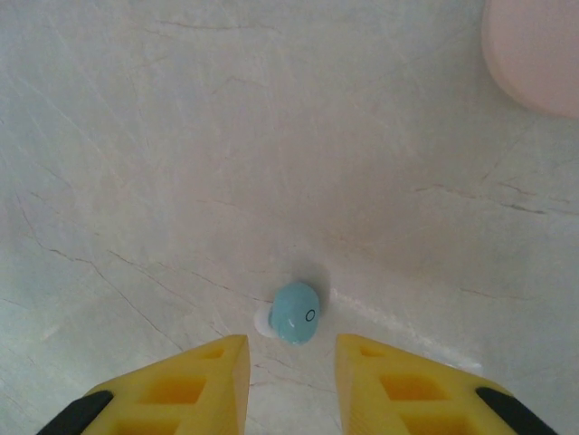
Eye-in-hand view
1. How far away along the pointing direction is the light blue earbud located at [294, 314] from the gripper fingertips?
Around 2.2 centimeters forward.
